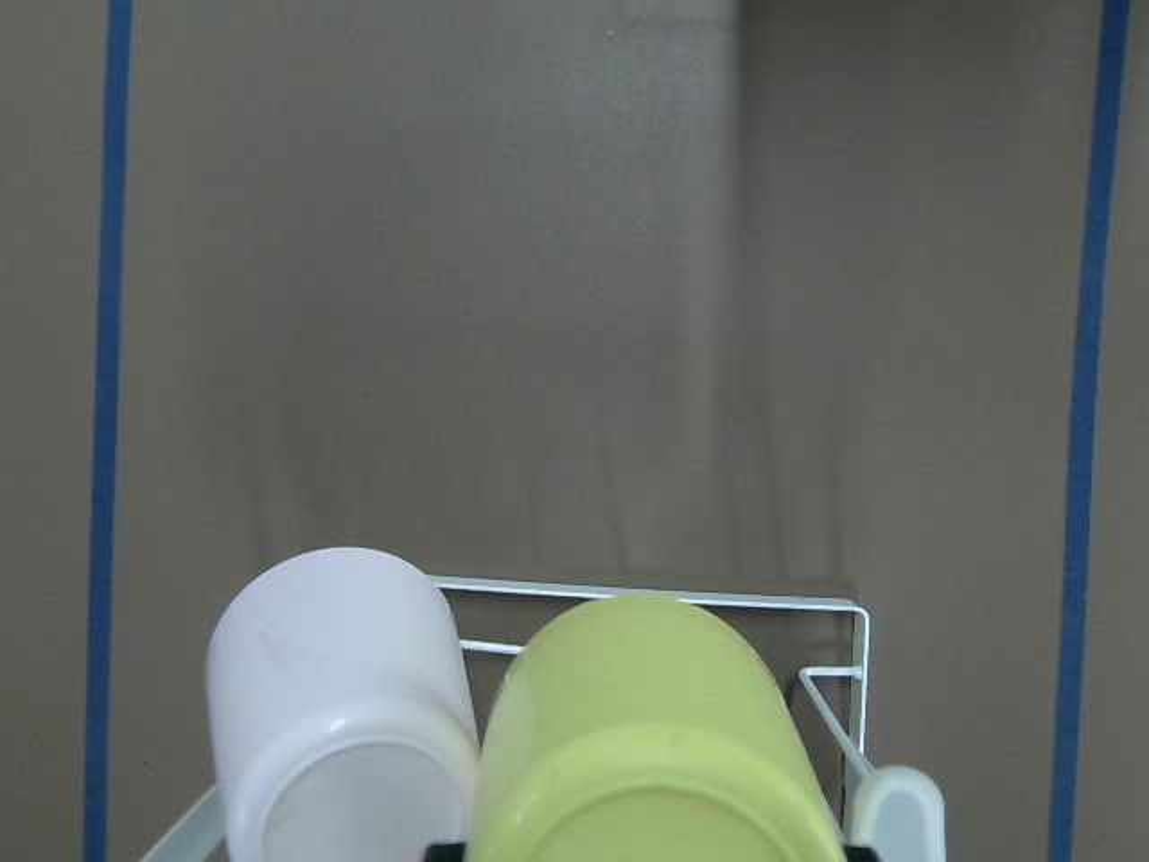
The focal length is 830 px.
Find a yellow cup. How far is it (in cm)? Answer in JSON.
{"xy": [643, 744], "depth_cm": 13.0}
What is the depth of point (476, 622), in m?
0.340
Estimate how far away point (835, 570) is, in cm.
33.9
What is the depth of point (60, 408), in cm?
34.3
